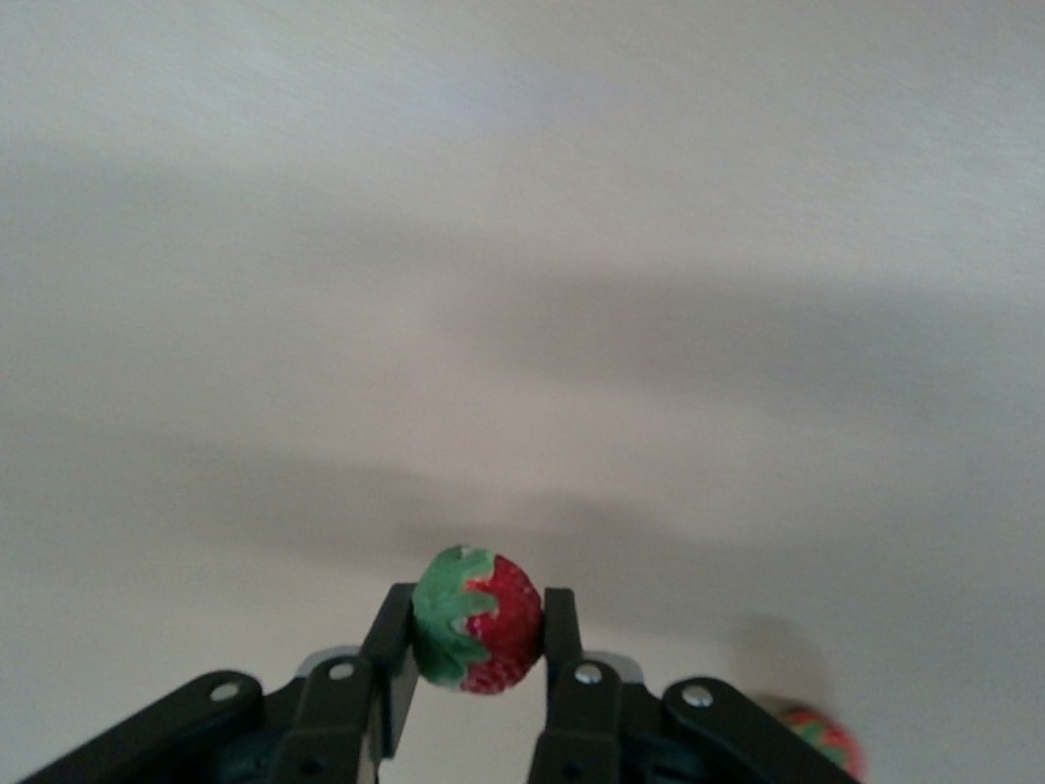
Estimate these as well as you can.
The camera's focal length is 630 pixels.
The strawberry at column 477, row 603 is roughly 2.8 cm across.
